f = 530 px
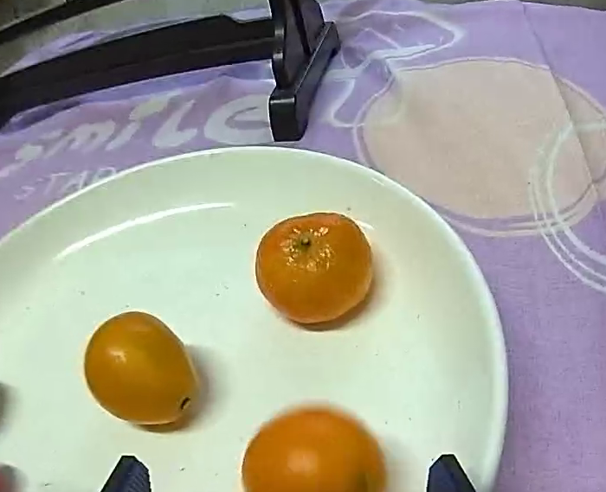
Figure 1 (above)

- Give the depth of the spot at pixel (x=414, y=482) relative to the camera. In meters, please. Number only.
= 0.142
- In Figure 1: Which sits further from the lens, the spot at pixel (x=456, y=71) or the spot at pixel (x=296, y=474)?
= spot at pixel (x=456, y=71)
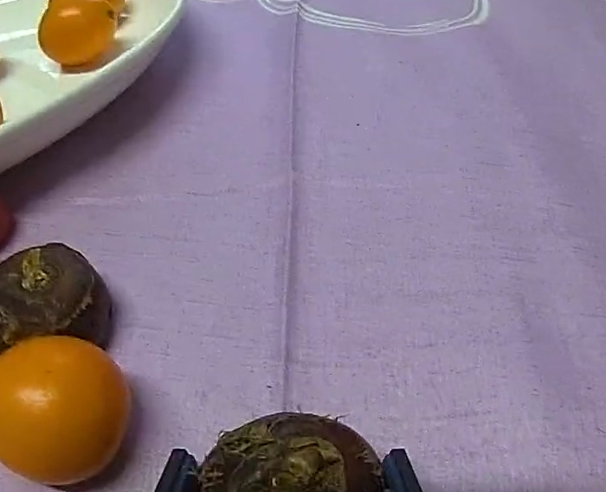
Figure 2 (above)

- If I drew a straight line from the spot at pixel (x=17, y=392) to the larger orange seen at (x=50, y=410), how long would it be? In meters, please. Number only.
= 0.009
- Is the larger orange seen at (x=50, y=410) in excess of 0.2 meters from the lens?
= no
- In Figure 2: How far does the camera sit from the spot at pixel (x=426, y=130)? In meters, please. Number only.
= 0.209
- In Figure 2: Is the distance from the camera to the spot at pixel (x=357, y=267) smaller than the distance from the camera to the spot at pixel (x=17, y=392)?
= no
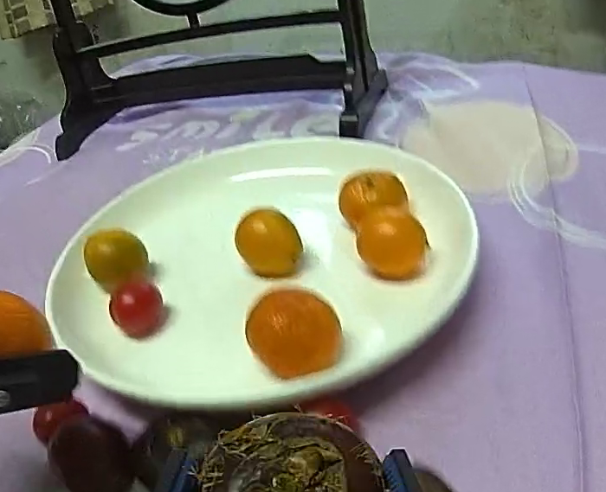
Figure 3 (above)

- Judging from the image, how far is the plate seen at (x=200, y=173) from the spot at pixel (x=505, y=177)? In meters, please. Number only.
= 0.229
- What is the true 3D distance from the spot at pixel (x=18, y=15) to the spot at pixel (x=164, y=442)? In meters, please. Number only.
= 1.195
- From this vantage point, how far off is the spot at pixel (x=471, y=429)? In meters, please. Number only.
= 0.218
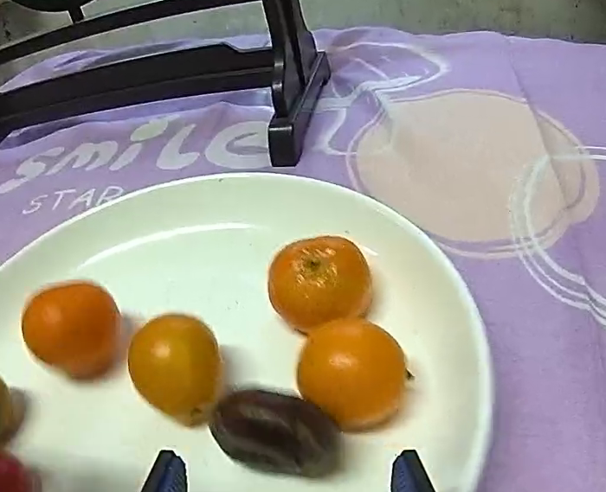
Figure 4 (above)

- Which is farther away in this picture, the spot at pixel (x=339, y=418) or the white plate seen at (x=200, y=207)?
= white plate seen at (x=200, y=207)
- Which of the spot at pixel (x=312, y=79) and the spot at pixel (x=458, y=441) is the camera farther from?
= spot at pixel (x=312, y=79)
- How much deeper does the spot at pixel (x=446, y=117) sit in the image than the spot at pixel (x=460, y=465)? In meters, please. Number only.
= 0.202
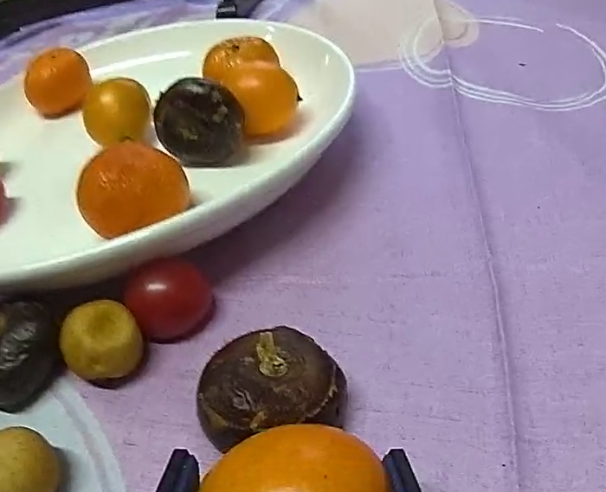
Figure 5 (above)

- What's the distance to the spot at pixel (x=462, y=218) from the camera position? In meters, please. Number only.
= 0.211
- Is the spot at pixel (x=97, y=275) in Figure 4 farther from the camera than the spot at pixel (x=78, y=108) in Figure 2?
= yes
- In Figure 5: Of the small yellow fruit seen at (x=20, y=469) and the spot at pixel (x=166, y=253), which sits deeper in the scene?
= spot at pixel (x=166, y=253)
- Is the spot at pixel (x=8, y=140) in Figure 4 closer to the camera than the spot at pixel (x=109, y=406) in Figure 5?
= no
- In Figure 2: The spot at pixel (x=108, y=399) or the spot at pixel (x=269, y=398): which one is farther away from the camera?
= spot at pixel (x=269, y=398)
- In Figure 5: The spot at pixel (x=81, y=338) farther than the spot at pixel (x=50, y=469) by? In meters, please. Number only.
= 0.024
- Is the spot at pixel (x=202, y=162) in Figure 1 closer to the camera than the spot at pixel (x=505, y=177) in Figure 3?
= yes
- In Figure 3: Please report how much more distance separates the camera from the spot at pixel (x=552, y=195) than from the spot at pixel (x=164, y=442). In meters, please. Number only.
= 0.133
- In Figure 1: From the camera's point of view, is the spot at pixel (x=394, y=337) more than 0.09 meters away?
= yes
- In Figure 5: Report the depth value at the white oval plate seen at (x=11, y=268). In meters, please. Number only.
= 0.161
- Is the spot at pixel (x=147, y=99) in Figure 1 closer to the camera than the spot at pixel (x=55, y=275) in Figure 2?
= no
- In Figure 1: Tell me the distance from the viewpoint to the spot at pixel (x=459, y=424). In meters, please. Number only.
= 0.142
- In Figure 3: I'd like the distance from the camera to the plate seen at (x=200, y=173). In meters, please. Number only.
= 0.406
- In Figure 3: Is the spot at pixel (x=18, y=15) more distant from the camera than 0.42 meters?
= yes
